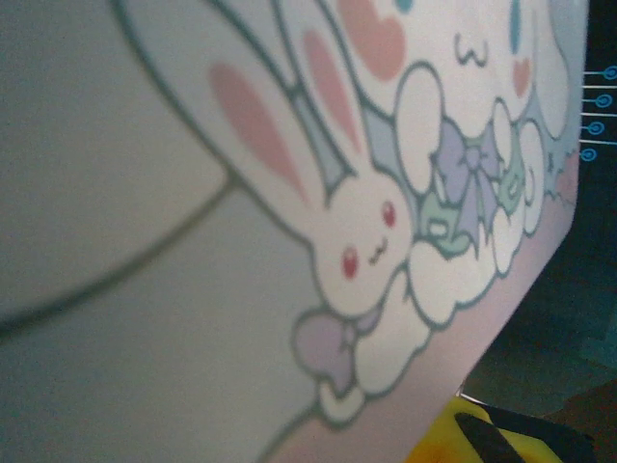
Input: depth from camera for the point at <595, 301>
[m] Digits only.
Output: 0.535
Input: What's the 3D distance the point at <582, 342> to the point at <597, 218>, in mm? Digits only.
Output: 184
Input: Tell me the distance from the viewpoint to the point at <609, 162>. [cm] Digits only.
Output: 51.6
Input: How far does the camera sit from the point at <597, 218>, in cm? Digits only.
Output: 52.8
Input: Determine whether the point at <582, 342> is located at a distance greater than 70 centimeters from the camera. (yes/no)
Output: No
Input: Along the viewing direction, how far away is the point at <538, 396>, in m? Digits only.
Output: 0.584
